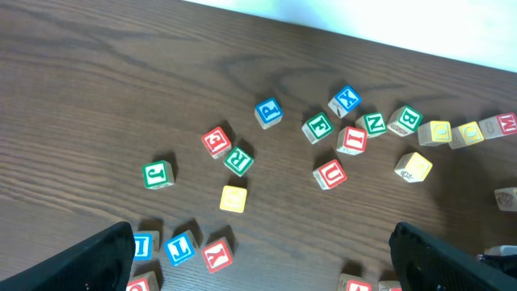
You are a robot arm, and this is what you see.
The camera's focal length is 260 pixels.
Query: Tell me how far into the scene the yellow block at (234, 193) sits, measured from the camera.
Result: roughly 33.6 centimeters
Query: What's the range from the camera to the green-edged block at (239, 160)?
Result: roughly 34.4 centimeters
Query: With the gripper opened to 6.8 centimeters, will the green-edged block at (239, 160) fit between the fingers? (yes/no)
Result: yes
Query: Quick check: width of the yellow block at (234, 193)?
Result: roughly 3.1 centimeters
